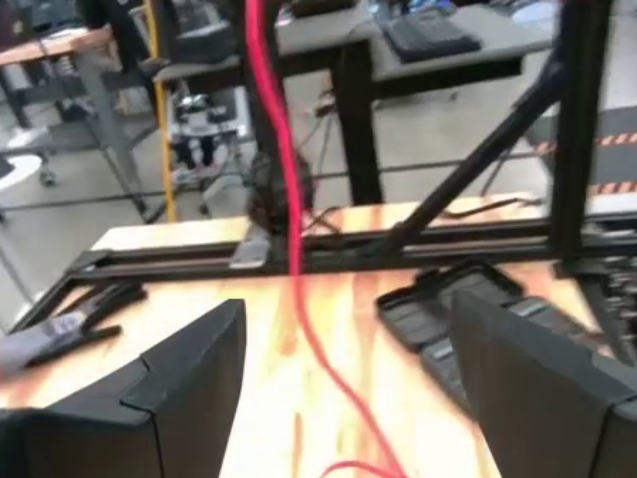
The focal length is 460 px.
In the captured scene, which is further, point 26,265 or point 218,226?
point 26,265

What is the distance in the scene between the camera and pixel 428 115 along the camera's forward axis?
333.7 centimetres

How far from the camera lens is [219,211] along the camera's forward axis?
101.26 inches

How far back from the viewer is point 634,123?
257.7 centimetres

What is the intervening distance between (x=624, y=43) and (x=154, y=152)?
394.9 centimetres

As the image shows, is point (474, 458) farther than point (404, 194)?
No

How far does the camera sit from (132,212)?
287.7 centimetres

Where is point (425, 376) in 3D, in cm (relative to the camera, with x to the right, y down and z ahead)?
(11.0, 14.1, 47.4)

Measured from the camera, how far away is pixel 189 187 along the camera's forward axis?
9.638 ft

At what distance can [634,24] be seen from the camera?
14.315 ft

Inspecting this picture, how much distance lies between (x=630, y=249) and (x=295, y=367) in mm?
431

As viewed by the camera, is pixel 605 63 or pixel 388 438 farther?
pixel 605 63

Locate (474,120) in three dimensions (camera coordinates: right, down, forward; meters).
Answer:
(1.041, -0.796, 3.116)

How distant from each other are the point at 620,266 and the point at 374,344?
33.7 cm

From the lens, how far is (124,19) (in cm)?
237.5

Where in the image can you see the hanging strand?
[295,194]

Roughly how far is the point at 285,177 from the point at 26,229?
3.04 meters

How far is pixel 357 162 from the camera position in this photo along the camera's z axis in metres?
1.05
